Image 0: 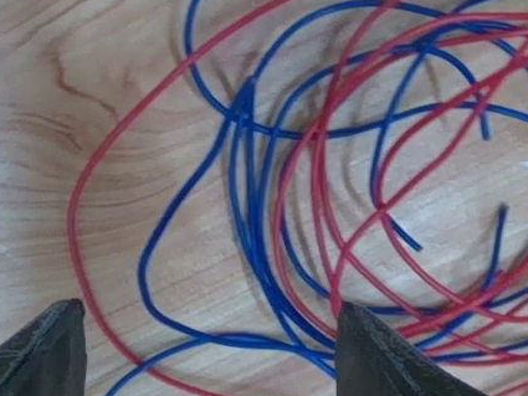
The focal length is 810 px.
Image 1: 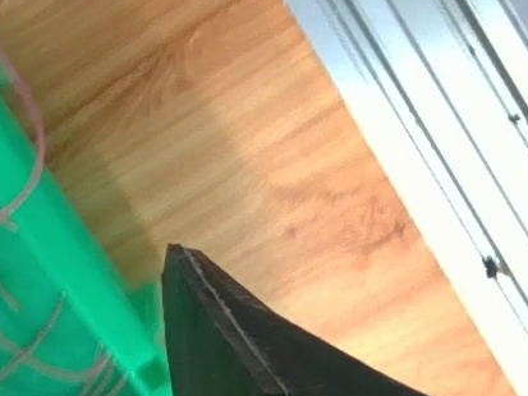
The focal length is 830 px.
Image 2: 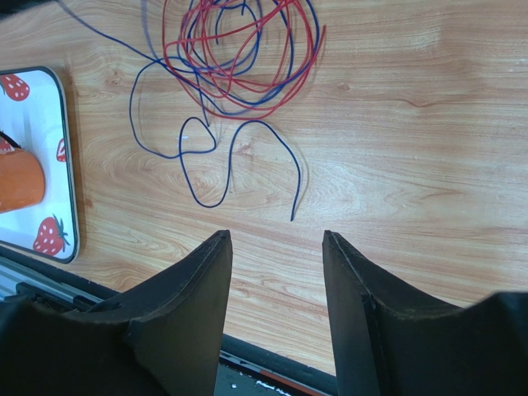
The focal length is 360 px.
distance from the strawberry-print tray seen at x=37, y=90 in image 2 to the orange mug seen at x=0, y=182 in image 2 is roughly 132 mm
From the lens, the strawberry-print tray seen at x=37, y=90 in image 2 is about 493 mm away.
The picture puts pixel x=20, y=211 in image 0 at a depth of 203 mm.
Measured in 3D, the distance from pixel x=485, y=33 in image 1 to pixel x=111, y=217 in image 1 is 151 mm.
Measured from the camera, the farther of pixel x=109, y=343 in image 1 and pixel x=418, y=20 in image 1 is pixel x=418, y=20 in image 1.
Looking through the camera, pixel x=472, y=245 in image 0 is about 231 mm away.
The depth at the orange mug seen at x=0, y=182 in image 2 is 470 mm.
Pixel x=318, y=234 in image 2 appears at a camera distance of 314 mm.
